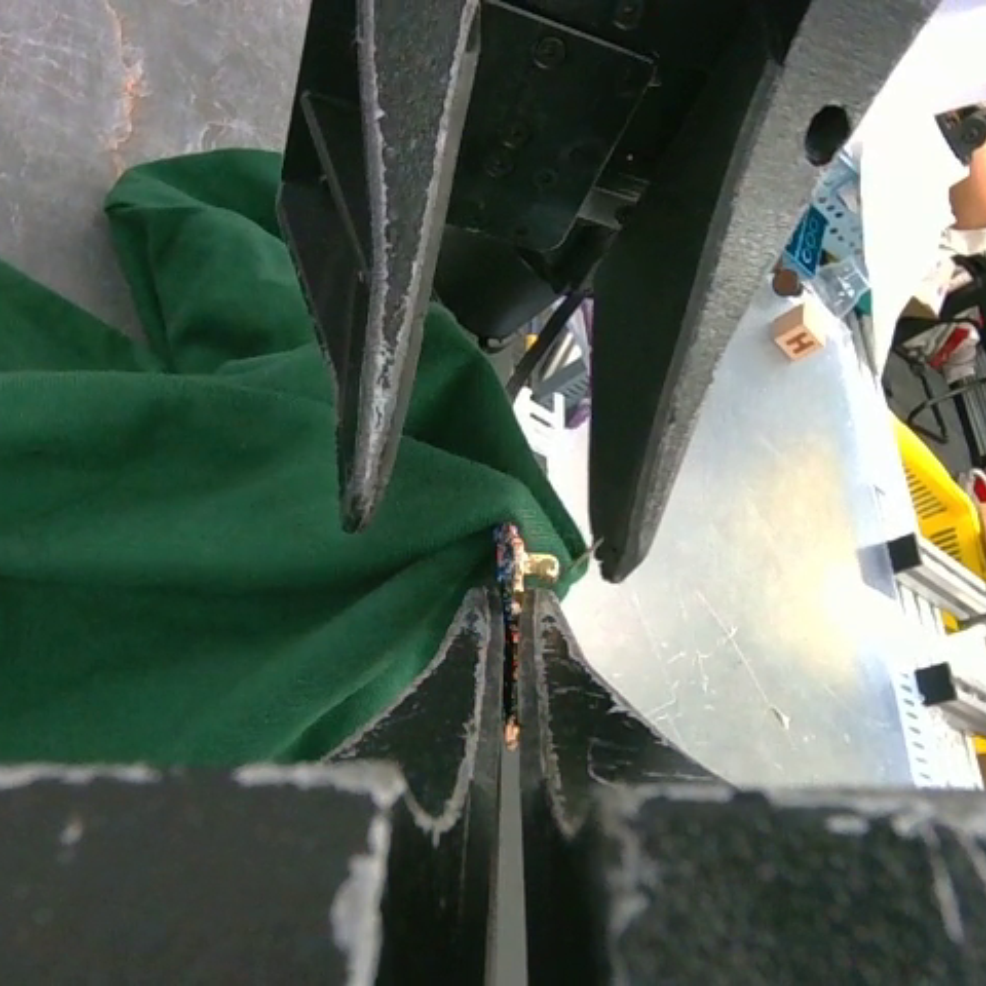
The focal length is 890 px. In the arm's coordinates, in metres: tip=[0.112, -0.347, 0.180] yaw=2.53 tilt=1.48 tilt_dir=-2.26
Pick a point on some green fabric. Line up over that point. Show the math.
Green fabric: at (1, 555)
Going straight down, the gripper lands at: (140, 799)
Error right in the picture ≈ -0.060 m
Error up in the picture ≈ 0.044 m
Picture right, in the arm's axes = (cos(yaw), sin(yaw)) = (cos(2.53), sin(2.53)) = (-0.819, 0.574)
Picture up, in the arm's axes = (-sin(yaw), cos(yaw)) = (-0.574, -0.819)
Move = error right × picture right + error up × picture up = -0.060 × (-0.819, 0.574) + 0.044 × (-0.574, -0.819) = (0.024, -0.070) m
Target = tip + move = (0.112, -0.347) + (0.024, -0.070) = (0.136, -0.417) m
Distance to move = √(0.024² + (-0.070)²) = 0.074 m
Lined up before the move (within 0.02 m)? 0.074 ≥ 0.02, so no
